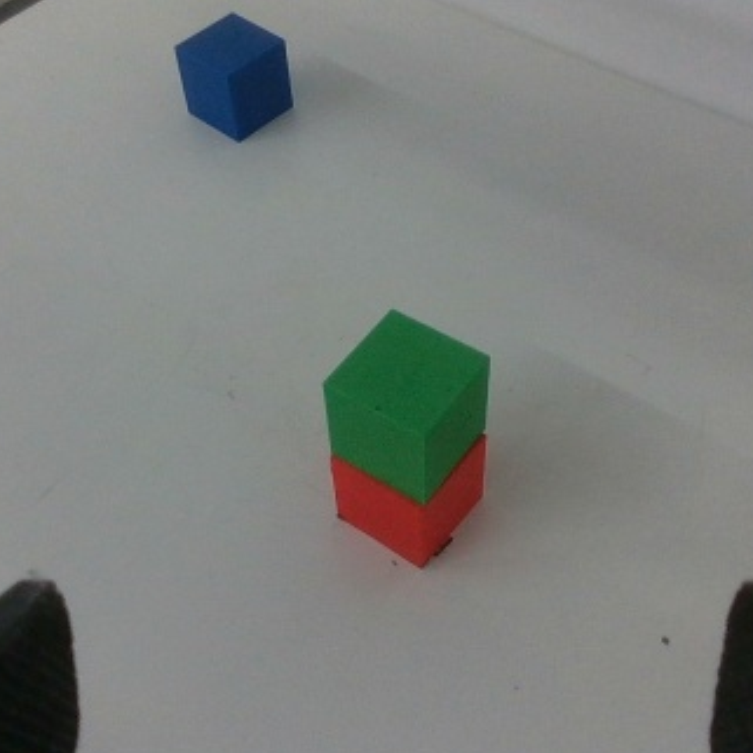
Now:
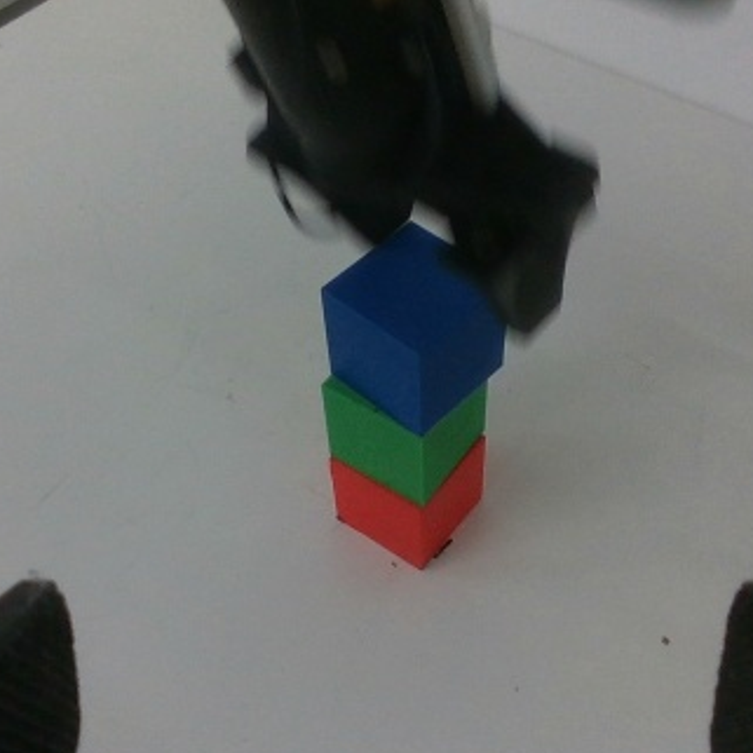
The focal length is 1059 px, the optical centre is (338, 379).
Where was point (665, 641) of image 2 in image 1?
[665, 641]
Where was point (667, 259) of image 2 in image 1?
[668, 258]
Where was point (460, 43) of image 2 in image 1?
moved
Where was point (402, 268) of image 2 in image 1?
moved
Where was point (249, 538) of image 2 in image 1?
[250, 536]
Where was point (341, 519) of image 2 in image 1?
[341, 517]
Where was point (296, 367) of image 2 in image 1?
[297, 365]
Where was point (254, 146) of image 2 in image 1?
moved
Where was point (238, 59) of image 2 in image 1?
moved
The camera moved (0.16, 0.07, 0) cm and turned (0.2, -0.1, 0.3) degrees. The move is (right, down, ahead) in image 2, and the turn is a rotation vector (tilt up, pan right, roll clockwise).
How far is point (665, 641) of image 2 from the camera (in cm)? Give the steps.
In image 1: (665, 641)
Lens distortion: small
With the camera's turn undone = (665, 641) rotated by (-0.2, 0.1, -0.3) degrees = (669, 643)
Parallax in x = 669 - 665 = 4 px, too small to triangulate
Depth by eye ~ 45.7 cm
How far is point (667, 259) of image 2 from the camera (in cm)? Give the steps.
In image 1: (668, 258)
Lens distortion: small
With the camera's turn undone = (668, 258) rotated by (-0.2, 0.1, -0.3) degrees = (669, 260)
Parallax in x = 669 - 667 = 2 px, too small to triangulate
Depth by eye ~ 59.6 cm
